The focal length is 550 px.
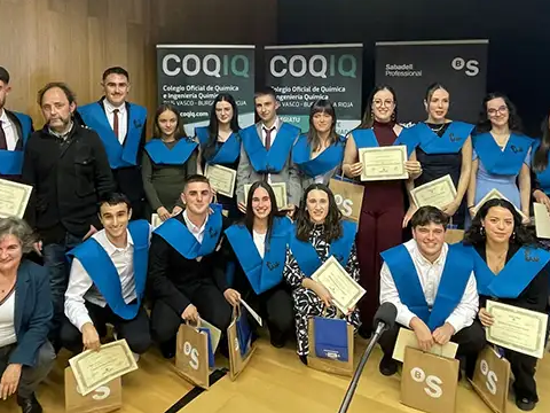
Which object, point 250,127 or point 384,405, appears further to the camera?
point 250,127

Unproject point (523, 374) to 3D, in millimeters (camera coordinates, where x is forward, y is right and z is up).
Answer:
(2570, 1152, -778)

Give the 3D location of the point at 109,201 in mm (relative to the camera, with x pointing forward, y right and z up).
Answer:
(2679, -803, 26)

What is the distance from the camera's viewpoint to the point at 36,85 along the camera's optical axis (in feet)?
11.0

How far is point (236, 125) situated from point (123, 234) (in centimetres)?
116

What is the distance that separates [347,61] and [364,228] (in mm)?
1772

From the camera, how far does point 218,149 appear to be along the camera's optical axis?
346 cm

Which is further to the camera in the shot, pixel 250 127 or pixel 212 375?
pixel 250 127

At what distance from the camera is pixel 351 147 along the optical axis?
10.5 feet

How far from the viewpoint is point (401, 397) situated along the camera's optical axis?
2594 millimetres

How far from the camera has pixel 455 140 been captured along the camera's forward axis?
3070 mm

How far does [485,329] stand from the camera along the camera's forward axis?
2570mm

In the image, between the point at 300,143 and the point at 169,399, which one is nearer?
the point at 169,399

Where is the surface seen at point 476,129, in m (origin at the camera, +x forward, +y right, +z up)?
(3.15, 1.16, 0.45)

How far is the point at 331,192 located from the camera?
3127mm

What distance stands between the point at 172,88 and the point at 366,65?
71.6 inches

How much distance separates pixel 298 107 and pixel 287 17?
1243mm

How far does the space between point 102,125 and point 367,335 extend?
2.04 meters

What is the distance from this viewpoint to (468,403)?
259 centimetres

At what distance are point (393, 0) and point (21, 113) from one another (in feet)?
10.3

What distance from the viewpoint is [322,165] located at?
10.8 ft
